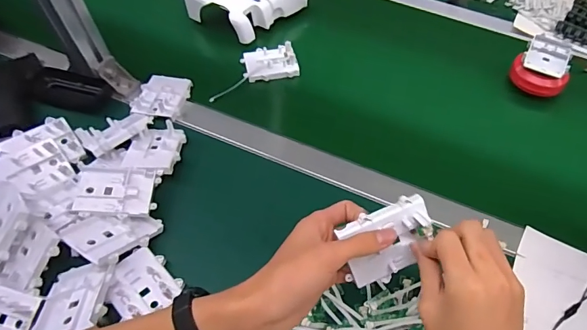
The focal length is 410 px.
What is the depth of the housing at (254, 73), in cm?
66.0
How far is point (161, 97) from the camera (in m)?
0.597
